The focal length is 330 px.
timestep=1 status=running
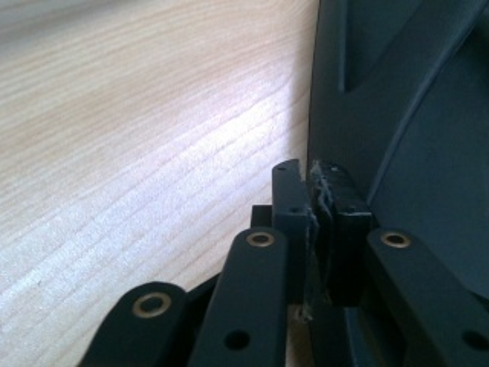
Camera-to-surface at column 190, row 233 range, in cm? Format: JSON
{"result_cm": 12.8}
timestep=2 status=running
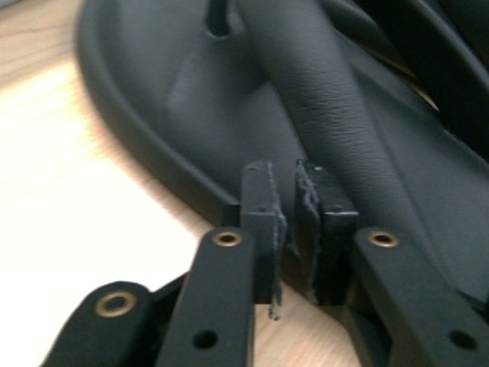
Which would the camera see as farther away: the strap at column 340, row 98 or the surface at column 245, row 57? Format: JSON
{"result": "surface at column 245, row 57"}
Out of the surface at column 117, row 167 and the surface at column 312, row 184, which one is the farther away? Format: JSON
{"result": "surface at column 117, row 167"}
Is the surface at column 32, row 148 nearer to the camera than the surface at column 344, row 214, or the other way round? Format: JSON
{"result": "surface at column 344, row 214"}
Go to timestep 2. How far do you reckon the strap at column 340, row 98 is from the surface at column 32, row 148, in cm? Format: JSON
{"result_cm": 11.9}
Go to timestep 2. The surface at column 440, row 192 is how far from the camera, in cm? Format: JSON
{"result_cm": 13.2}
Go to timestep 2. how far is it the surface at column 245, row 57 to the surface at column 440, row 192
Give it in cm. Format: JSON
{"result_cm": 10.2}
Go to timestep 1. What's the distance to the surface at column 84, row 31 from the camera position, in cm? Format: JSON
{"result_cm": 14.6}
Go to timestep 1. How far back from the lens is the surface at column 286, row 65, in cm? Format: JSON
{"result_cm": 16.1}
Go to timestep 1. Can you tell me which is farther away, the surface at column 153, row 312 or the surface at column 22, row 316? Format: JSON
{"result": "surface at column 22, row 316"}
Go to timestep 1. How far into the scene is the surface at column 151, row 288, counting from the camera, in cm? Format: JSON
{"result_cm": 6.4}
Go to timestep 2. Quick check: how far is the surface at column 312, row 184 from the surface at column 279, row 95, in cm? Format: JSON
{"result_cm": 3.4}
